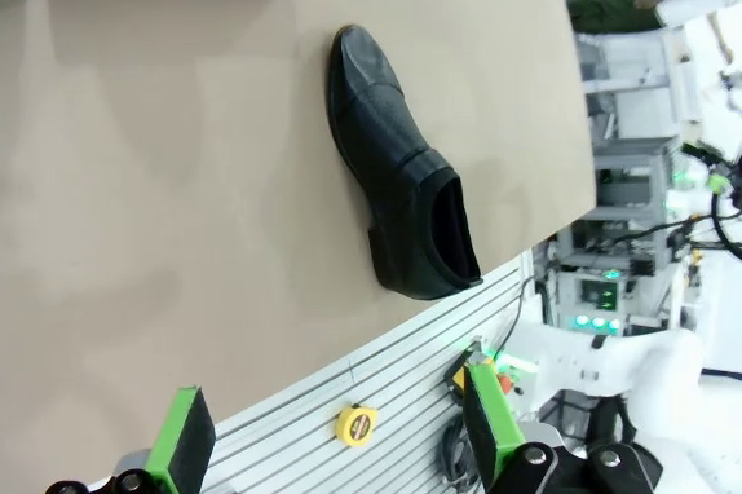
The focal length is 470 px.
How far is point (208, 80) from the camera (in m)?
0.353
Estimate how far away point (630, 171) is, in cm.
255.3
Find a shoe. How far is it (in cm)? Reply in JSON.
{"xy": [406, 185], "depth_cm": 40.0}
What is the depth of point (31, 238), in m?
0.279
